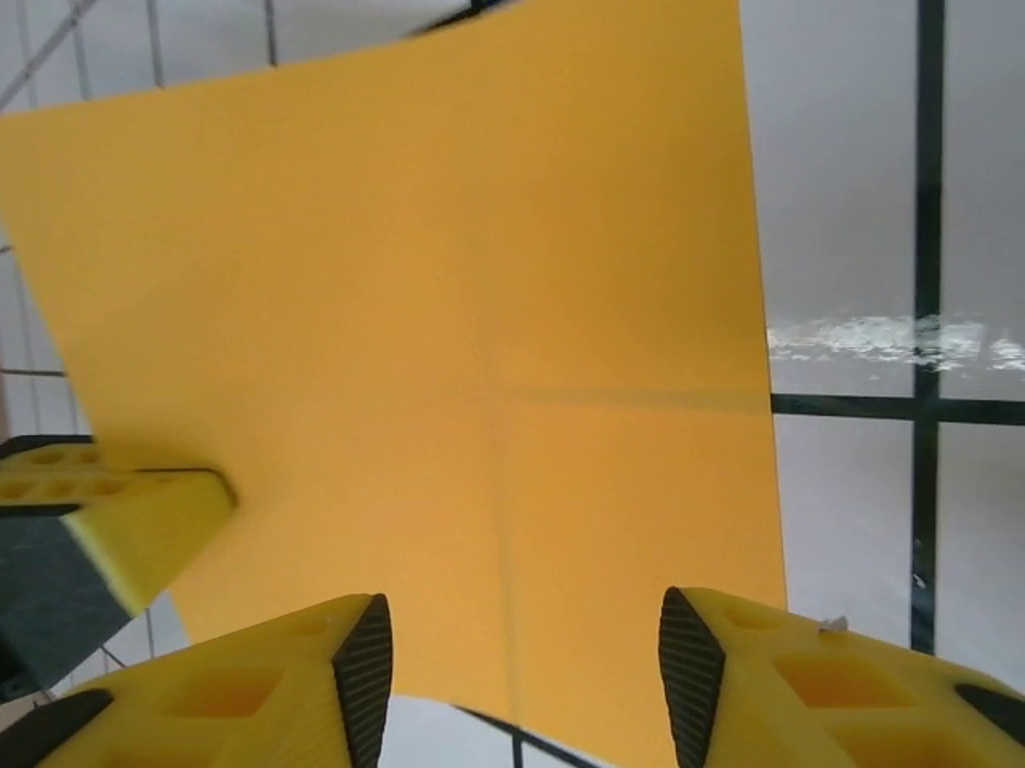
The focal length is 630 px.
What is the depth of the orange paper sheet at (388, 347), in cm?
20.2
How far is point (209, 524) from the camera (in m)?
0.188
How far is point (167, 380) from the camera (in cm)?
18.3
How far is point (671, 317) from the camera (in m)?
0.137
